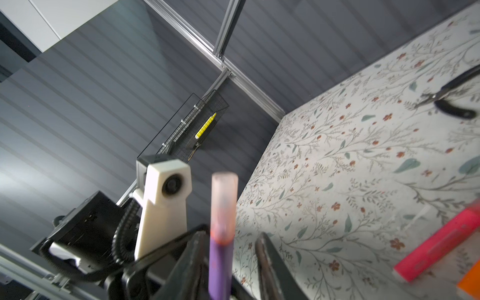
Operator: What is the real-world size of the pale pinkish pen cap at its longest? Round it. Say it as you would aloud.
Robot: Four centimetres.
